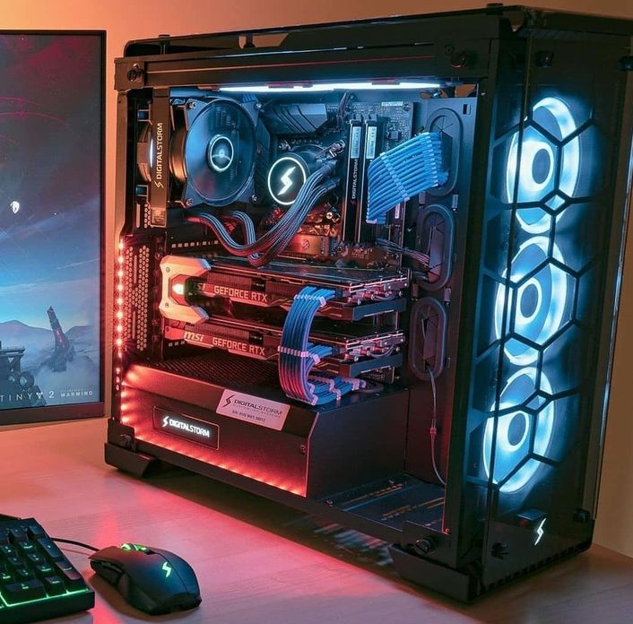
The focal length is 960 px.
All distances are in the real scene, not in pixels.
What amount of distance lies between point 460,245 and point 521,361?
16 cm

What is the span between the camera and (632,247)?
145 cm

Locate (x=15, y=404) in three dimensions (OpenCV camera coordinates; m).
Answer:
(-0.38, 0.12, 1.23)

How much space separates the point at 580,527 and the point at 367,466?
0.89 feet

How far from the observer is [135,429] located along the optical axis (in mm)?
1394

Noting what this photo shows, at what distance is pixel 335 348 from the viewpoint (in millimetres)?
1191

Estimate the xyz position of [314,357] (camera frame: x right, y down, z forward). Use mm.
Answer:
(-3, 55, 1173)

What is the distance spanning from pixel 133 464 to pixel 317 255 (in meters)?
0.40

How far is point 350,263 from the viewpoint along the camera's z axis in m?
1.31

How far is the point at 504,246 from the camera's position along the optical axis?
101 centimetres

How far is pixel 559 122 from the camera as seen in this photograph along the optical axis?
105 cm

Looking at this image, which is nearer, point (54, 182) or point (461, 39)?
point (461, 39)

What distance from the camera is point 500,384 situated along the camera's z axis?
1028 millimetres

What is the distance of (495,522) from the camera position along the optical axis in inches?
41.2

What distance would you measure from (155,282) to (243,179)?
0.64ft

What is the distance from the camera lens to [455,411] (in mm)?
1009

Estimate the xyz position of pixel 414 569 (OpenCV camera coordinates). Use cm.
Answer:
(11, 29, 107)

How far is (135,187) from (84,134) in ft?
0.51

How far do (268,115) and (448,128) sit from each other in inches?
12.5

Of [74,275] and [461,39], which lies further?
[74,275]
